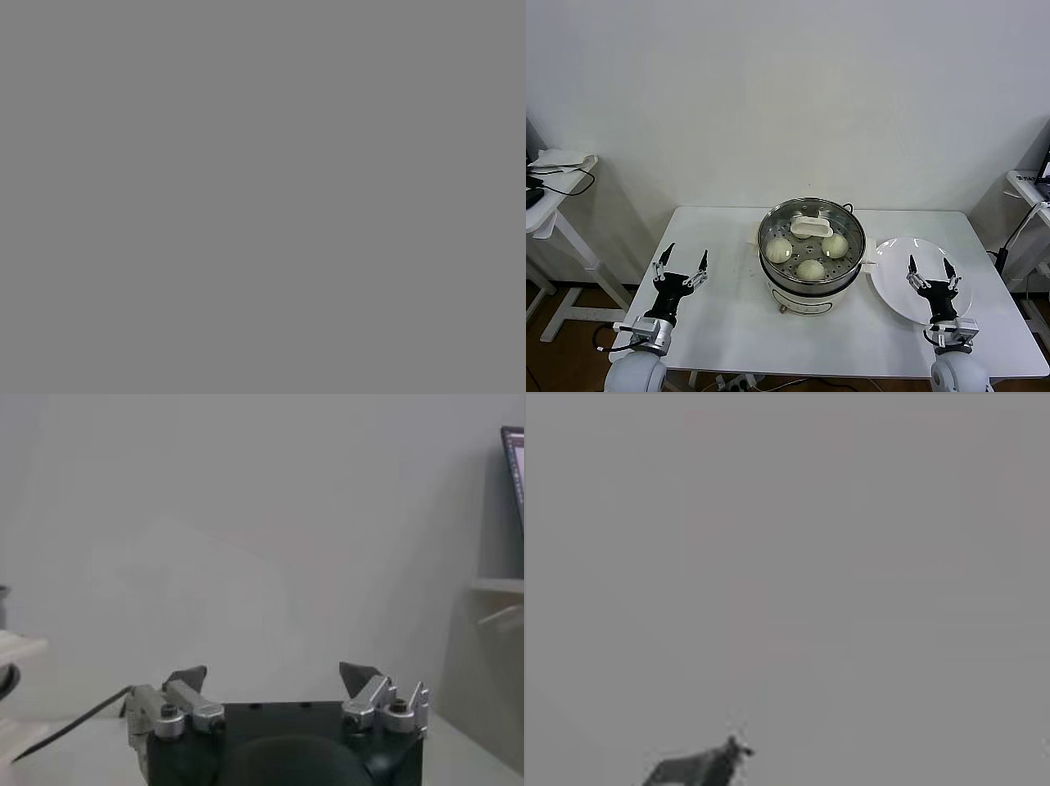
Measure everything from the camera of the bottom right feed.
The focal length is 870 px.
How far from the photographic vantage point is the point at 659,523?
57.5 cm

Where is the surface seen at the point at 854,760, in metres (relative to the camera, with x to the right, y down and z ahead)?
(0.046, 0.116, 0.593)

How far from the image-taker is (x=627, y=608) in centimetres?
58.3

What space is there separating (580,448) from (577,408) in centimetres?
2.5

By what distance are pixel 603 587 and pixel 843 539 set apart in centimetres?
16.1

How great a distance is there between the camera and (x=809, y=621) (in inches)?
22.89

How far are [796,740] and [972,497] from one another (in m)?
0.202

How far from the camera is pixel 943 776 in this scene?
59.3 cm

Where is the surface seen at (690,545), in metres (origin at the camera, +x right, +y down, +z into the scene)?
(-0.063, -0.030, 0.577)

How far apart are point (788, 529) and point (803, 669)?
0.094 metres

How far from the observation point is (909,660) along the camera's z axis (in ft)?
1.915

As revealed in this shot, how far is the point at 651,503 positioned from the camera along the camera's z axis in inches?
22.59

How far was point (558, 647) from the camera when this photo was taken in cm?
58.7

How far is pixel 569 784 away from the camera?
1.961ft

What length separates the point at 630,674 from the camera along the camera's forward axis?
0.588 metres

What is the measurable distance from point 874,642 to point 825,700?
5.2 cm

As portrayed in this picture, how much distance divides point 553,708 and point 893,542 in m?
0.251

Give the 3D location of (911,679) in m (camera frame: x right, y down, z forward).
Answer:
(0.085, 0.060, 0.585)
